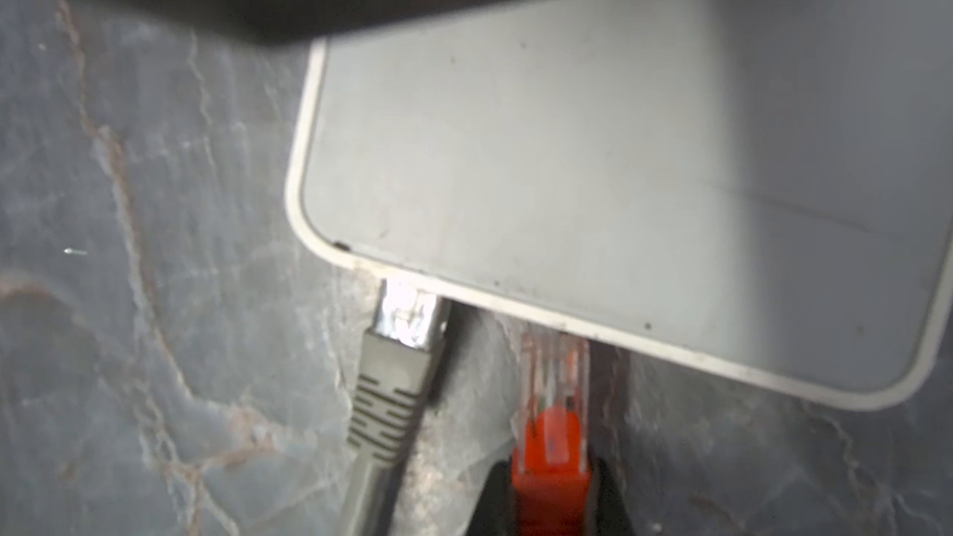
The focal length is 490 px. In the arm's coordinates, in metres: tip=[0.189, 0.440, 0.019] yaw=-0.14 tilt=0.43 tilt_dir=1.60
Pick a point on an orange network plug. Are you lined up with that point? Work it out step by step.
Orange network plug: at (555, 418)
Where the gripper would land: (540, 467)
Offset right in the picture ≈ 0.004 m
Offset up in the picture ≈ 0.017 m
Picture right, in the arm's axes = (cos(yaw), sin(yaw)) = (cos(-0.14), sin(-0.14)) = (0.990, -0.140)
Picture up, in the arm's axes = (-sin(yaw), cos(yaw)) = (0.140, 0.990)
Move = offset right × picture right + offset up × picture up = 0.004 × (0.990, -0.140) + 0.017 × (0.140, 0.990) = (0.006, 0.016) m
Target = tip + move = (0.189, 0.440) + (0.006, 0.016) = (0.195, 0.456) m
Length of the move = √(0.006² + 0.016²) = 0.017 m
Lined up (within 0.02 m)? 0.017 < 0.02, so yes
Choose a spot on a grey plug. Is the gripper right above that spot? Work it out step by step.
Grey plug: at (399, 348)
Where the gripper would land: (540, 467)
Offset right in the picture ≈ -0.027 m
Offset up in the picture ≈ 0.026 m
Picture right, in the arm's axes = (cos(yaw), sin(yaw)) = (cos(-0.14), sin(-0.14)) = (0.990, -0.140)
Picture up, in the arm's axes = (-sin(yaw), cos(yaw)) = (0.140, 0.990)
Move = offset right × picture right + offset up × picture up = -0.027 × (0.990, -0.140) + 0.026 × (0.140, 0.990) = (-0.023, 0.030) m
Target = tip + move = (0.189, 0.440) + (-0.023, 0.030) = (0.166, 0.470) m
Length of the move = √((-0.023)² + 0.030²) = 0.038 m
Lined up (within 0.02 m)? 0.038 ≥ 0.02, so no
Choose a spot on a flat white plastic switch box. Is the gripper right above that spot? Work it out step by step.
Flat white plastic switch box: at (668, 152)
Where the gripper would land: (540, 467)
Offset right in the picture ≈ 0.022 m
Offset up in the picture ≈ 0.060 m
Picture right, in the arm's axes = (cos(yaw), sin(yaw)) = (cos(-0.14), sin(-0.14)) = (0.990, -0.140)
Picture up, in the arm's axes = (-sin(yaw), cos(yaw)) = (0.140, 0.990)
Move = offset right × picture right + offset up × picture up = 0.022 × (0.990, -0.140) + 0.060 × (0.140, 0.990) = (0.030, 0.056) m
Target = tip + move = (0.189, 0.440) + (0.030, 0.056) = (0.219, 0.496) m
Length of the move = √(0.030² + 0.056²) = 0.064 m
Lined up (within 0.02 m)? 0.064 ≥ 0.02, so no
